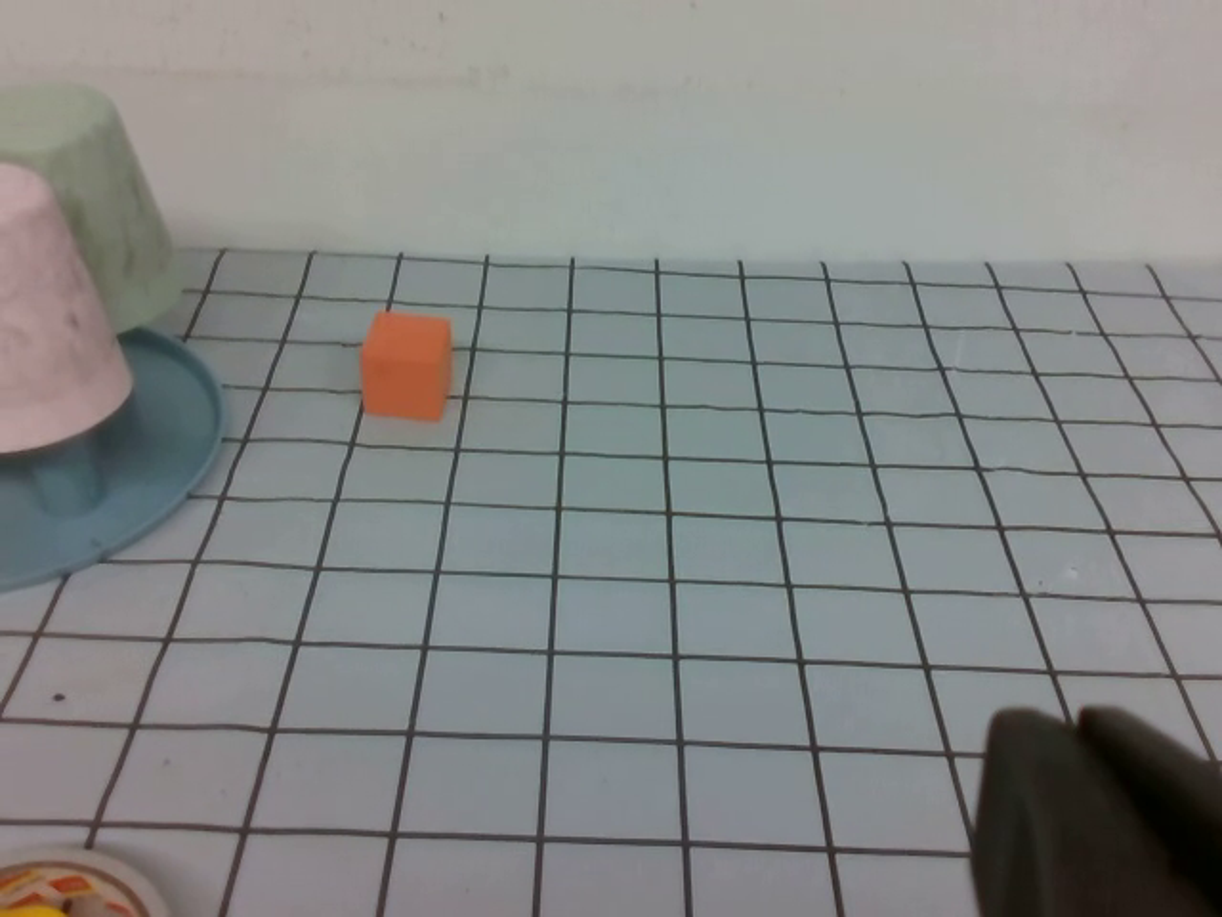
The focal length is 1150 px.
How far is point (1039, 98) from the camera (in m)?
0.63
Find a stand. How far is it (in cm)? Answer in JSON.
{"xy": [104, 469], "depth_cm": 50.8}
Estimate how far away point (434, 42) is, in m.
0.59
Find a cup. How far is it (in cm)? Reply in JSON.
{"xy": [54, 346], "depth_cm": 41.1}
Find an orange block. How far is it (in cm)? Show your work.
Pixel: (405, 362)
Endpoints: (400, 417), (411, 314)
Size in the image = √((411 - 400)² + (417 - 314)²) = 104 px
Physical size ≈ 5.0 cm
Distance from the camera = focal length × physical size / size in the image = 1150 × 5.0 / 104 = 55.3 cm
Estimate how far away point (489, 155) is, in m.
0.63
